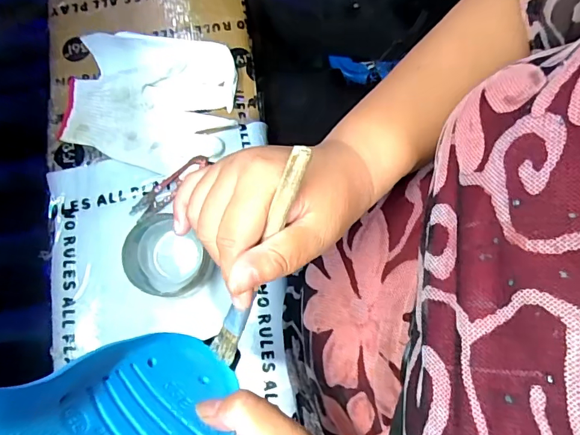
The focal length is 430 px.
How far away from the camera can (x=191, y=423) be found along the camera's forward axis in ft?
0.771

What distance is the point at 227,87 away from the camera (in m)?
0.514

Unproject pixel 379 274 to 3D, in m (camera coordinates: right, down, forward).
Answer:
(0.063, 0.040, 0.303)

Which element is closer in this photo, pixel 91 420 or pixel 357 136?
pixel 91 420

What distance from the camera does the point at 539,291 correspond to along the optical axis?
172mm

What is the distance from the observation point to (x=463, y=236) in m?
0.214

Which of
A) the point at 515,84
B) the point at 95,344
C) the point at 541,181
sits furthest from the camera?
the point at 95,344

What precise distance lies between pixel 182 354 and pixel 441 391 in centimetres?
15.8

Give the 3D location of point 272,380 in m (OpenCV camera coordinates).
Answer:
(-0.018, 0.169, 0.450)

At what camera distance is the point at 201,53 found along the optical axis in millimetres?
509

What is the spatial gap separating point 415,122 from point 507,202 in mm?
100

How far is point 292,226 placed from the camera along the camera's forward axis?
233mm

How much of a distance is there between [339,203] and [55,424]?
0.170 meters

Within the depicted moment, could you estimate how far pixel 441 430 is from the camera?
0.189m

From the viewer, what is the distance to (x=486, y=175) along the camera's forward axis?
0.687 ft

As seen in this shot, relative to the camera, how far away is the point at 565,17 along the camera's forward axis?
26.6cm

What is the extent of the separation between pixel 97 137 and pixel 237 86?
17.6 centimetres

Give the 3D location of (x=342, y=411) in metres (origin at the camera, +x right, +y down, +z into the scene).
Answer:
(0.039, 0.143, 0.318)

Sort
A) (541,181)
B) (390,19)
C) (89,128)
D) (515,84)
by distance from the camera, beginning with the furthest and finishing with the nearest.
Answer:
(390,19)
(89,128)
(515,84)
(541,181)

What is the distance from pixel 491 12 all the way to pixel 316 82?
0.993ft

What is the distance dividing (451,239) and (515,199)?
1.61 inches

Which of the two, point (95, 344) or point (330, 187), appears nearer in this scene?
point (330, 187)
